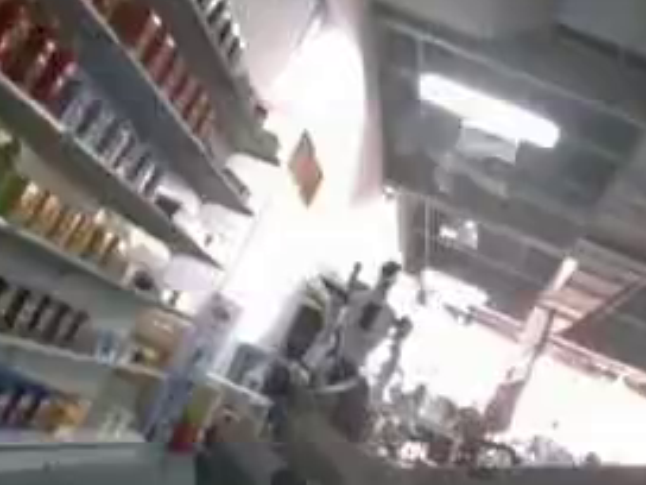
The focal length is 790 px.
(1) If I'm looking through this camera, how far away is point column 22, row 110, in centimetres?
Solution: 237.7 centimetres.
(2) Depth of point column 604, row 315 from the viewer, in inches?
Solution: 367.1 inches.
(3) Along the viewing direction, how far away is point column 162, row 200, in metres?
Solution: 3.877 metres.
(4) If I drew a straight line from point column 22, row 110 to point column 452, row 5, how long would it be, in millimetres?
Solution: 4079 millimetres.
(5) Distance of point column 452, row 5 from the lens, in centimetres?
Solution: 576.9 centimetres.
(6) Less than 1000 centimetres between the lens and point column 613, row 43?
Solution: Yes.
